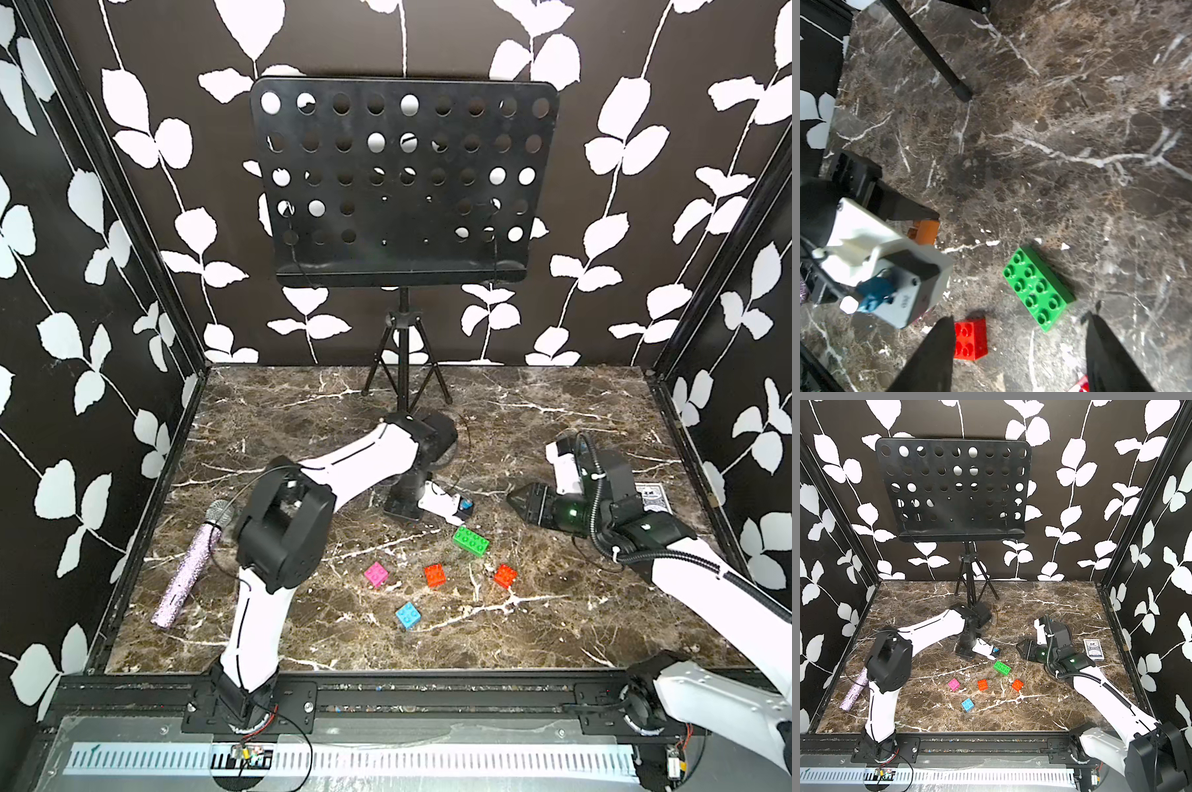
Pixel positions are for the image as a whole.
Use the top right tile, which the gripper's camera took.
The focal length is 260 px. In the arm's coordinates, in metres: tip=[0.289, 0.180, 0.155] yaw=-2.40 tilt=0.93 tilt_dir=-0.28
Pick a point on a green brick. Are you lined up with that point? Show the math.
Green brick: at (1037, 287)
Going straight down, the gripper lands at: (1120, 294)
Gap right in the picture ≈ -0.063 m
Gap up in the picture ≈ 0.002 m
Picture right, in the arm's axes = (cos(yaw), sin(yaw)) = (cos(-2.40), sin(-2.40)) = (-0.737, -0.675)
Picture up, in the arm's axes = (-sin(yaw), cos(yaw)) = (0.675, -0.737)
Move = gap right × picture right + gap up × picture up = -0.063 × (-0.737, -0.675) + 0.002 × (0.675, -0.737) = (0.048, 0.041) m
Goal = tip + move = (0.289, 0.180) + (0.048, 0.041) = (0.337, 0.221) m
Distance to move = √(0.048² + 0.041²) = 0.063 m
Lined up (within 0.02 m)? 0.063 ≥ 0.02, so no
